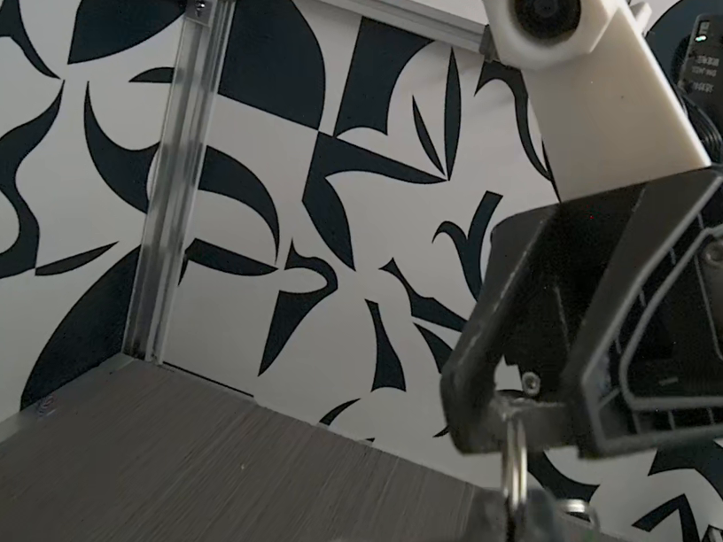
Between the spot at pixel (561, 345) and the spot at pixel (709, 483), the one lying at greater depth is the spot at pixel (709, 483).
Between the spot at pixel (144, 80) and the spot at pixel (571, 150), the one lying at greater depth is the spot at pixel (144, 80).
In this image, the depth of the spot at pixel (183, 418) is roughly 71 cm.
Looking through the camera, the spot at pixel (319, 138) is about 72 cm away.
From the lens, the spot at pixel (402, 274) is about 73 cm away.
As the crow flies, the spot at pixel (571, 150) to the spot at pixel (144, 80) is 60 cm.
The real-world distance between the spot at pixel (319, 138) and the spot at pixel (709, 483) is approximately 61 cm.
